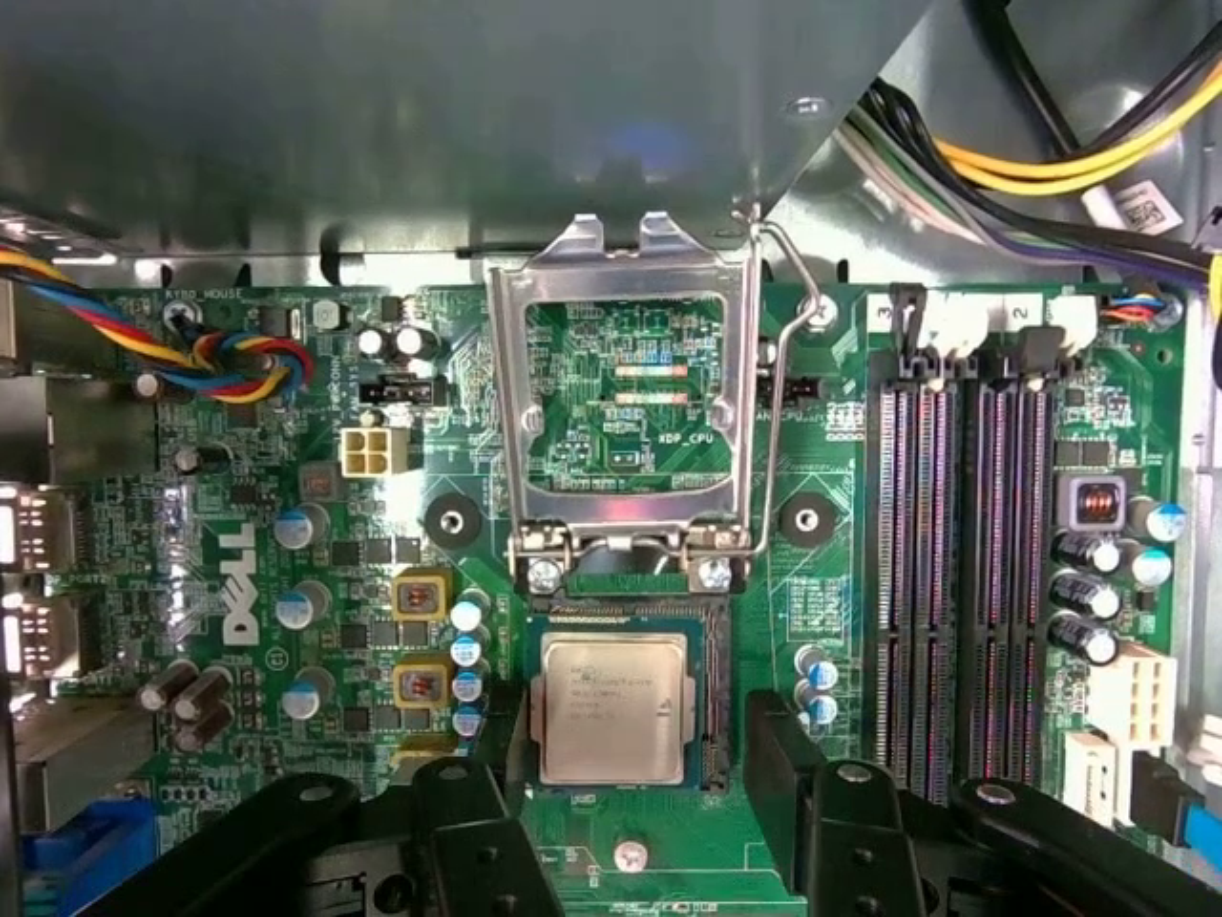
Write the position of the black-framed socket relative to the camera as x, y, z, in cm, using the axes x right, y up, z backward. (2.3, -5.0, -16.1)
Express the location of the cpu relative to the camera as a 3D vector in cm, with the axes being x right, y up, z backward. (0.1, -4.8, -15.6)
